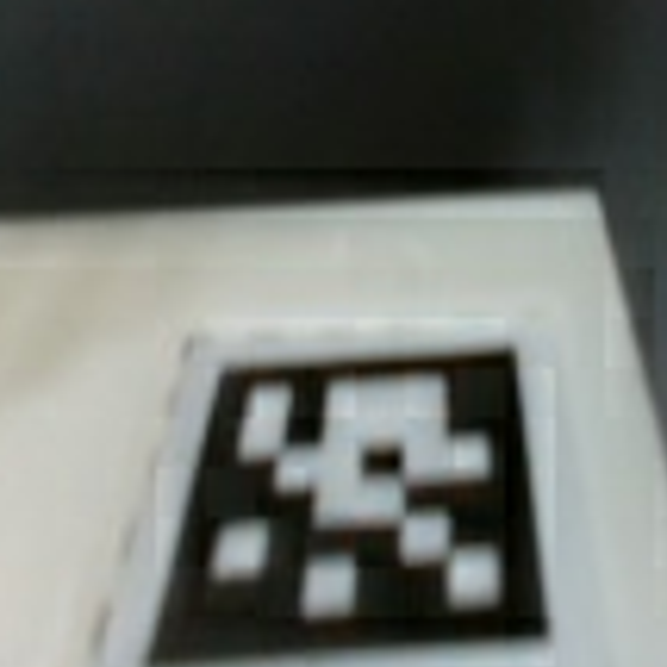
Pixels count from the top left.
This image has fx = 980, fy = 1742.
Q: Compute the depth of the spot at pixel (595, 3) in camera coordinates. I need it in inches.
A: 3.8 in.
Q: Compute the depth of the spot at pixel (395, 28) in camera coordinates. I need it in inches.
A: 4.0 in.
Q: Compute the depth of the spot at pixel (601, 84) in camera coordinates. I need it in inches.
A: 3.9 in.
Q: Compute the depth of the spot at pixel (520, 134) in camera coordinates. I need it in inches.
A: 4.0 in.
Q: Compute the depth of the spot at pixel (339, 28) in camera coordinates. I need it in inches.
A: 4.0 in.
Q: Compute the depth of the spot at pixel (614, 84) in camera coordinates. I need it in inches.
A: 3.9 in.
